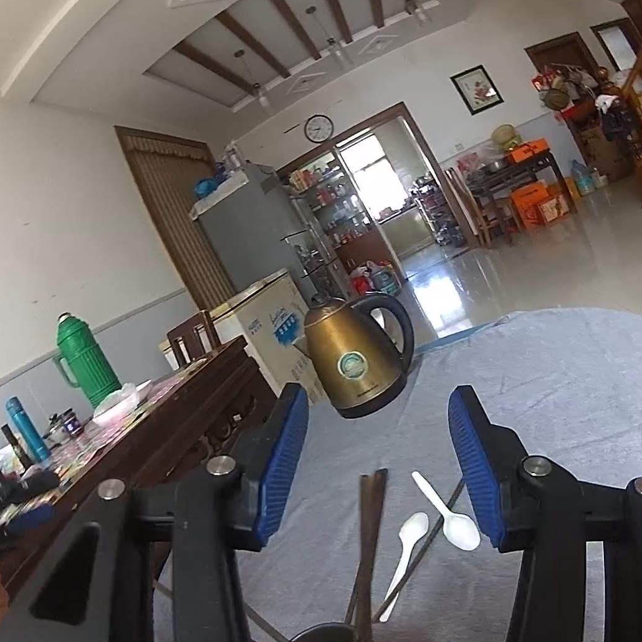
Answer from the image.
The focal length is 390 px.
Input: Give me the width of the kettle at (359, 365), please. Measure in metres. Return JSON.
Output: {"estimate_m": 0.205}
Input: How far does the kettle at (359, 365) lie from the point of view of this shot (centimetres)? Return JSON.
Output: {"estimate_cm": 66.9}
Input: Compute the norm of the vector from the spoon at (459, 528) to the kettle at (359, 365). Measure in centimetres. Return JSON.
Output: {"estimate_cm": 37.9}
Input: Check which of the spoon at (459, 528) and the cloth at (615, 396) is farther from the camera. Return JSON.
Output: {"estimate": "cloth"}
